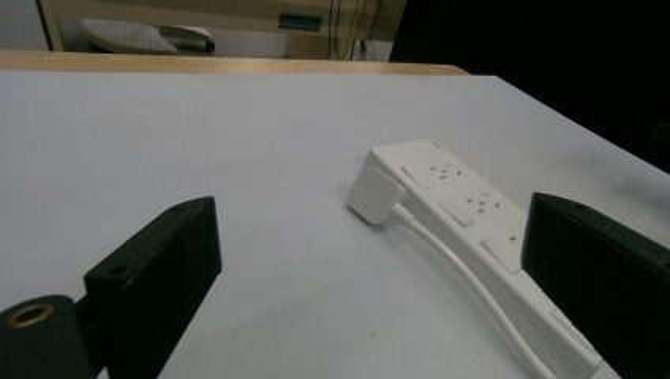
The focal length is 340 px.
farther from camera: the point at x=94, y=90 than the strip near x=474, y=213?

Yes

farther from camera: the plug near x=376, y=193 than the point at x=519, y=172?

No

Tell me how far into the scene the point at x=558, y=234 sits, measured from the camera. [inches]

Looks like 3.3 in.

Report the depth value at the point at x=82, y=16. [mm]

Maybe 1076 mm.

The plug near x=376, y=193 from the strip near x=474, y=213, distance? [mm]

Looks like 80 mm.

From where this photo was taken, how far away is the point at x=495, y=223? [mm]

It's about 262 mm away.

